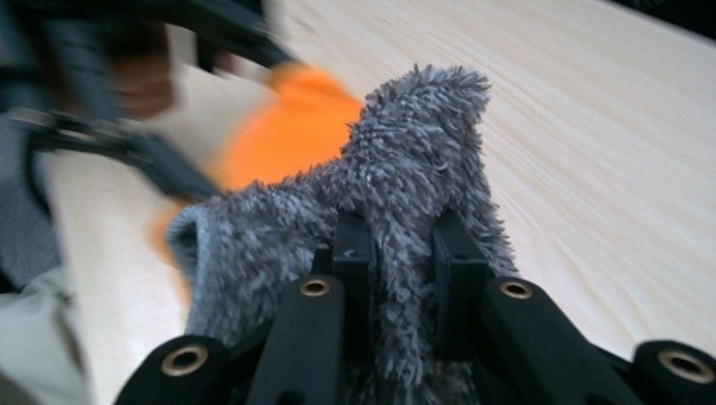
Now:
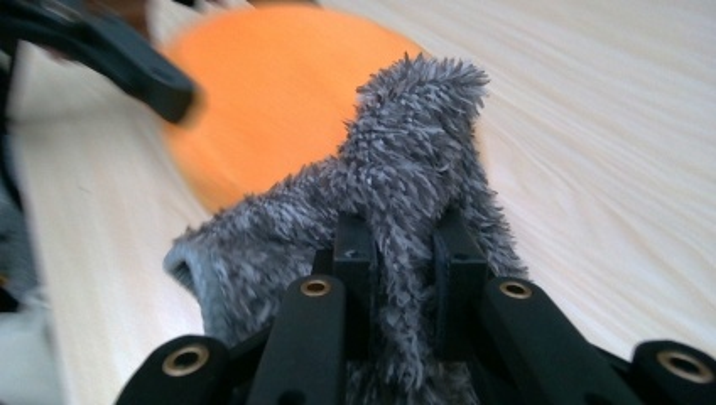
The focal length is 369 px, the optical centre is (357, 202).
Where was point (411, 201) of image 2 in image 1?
moved
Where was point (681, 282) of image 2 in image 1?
[609, 316]
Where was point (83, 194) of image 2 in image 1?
[105, 194]
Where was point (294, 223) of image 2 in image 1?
moved
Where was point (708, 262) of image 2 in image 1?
[632, 300]
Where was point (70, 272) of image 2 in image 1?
[92, 264]
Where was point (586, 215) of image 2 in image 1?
[541, 252]
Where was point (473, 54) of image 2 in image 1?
hidden
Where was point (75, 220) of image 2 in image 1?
[97, 217]
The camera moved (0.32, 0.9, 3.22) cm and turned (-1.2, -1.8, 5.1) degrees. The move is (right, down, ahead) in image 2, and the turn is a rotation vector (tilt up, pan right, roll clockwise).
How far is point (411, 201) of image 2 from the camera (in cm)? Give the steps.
Same point in image 1: it moved, so can't triangulate
Estimated depth ≈ 8.2 cm
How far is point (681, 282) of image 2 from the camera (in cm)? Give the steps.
Same point in image 1: (609, 316)
Lens distortion: small
With the camera's turn undone = (609, 316) rotated by (1.2, 1.8, -5.1) degrees = (634, 286)
Shift in x = 634 − 681 = -47 px
Pixels from centre = 634 − 357 = 277 px
Depth = (focal length × move right − pixels from centre × move ahead) / shift = (369 × 0.32 − 277 × 3.22) / (-47) = (118.08 − 891.94) / (-47) = -773.86 / (-47) = 16.5 cm
